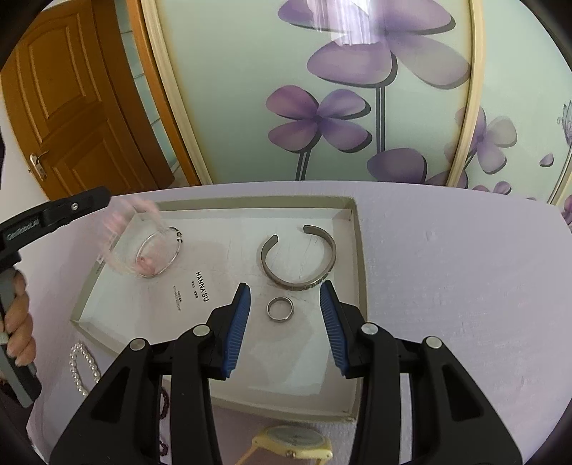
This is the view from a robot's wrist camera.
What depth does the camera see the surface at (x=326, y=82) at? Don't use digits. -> forty-four centimetres
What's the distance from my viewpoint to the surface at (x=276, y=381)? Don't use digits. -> thirteen centimetres
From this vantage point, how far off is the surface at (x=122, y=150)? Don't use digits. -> one hundred eighteen centimetres
